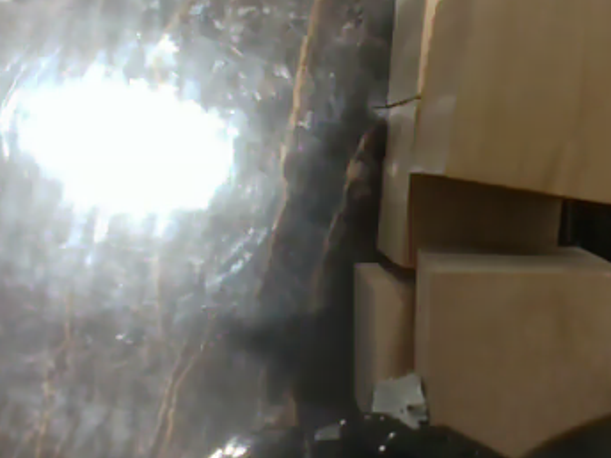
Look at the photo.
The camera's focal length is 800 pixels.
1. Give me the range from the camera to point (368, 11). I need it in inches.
11.1 inches.
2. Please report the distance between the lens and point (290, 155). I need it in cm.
28.3 centimeters.
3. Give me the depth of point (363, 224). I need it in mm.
287 millimeters.
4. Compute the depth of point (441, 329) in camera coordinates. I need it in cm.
18.1 centimeters.
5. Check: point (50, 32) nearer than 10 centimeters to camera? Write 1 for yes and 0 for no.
0
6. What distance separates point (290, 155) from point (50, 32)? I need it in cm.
8.9 centimeters.
